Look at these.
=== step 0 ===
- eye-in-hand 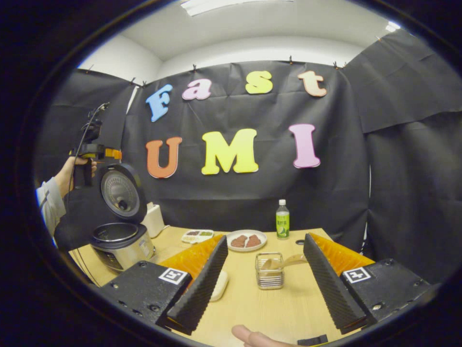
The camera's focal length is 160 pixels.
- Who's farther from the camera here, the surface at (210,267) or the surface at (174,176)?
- The surface at (174,176).
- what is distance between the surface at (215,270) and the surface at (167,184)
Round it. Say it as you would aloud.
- Ninety-four centimetres.
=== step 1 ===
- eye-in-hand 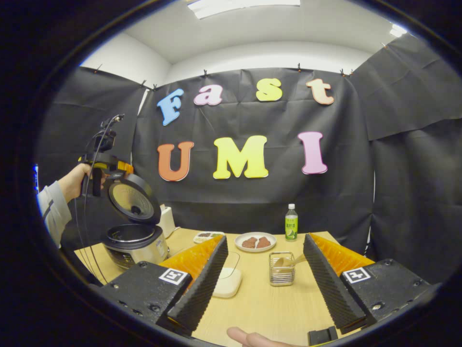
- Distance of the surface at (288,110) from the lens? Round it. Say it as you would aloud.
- Eighty-eight centimetres.
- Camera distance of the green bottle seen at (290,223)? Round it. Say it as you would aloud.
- Sixty-two centimetres.
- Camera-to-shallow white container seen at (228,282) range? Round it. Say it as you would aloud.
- Thirty-two centimetres.
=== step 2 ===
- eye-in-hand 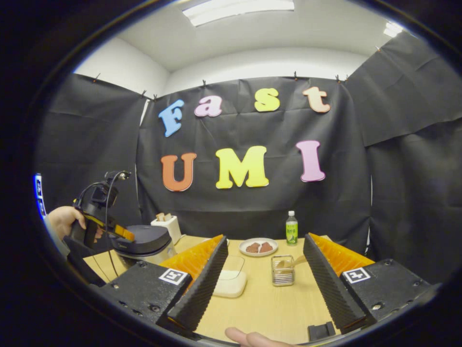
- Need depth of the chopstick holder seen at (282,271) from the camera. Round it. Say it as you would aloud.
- Thirty-five centimetres.
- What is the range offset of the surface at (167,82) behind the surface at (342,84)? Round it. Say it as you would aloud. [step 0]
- Thirty centimetres.
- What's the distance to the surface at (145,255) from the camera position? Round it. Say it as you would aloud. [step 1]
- Thirty-three centimetres.
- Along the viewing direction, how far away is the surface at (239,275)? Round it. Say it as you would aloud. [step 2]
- Forty-one centimetres.
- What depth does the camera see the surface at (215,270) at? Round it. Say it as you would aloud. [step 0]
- Ten centimetres.
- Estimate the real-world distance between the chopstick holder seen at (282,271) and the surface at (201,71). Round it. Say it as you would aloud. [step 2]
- Two hundred twenty-one centimetres.
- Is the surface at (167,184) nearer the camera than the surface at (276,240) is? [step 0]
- No.
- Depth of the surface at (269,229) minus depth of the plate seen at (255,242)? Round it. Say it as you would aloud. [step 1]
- Twenty-one centimetres.
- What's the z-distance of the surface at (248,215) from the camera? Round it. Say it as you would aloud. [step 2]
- Ninety-two centimetres.
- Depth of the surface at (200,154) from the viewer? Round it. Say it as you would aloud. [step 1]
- Ninety-nine centimetres.
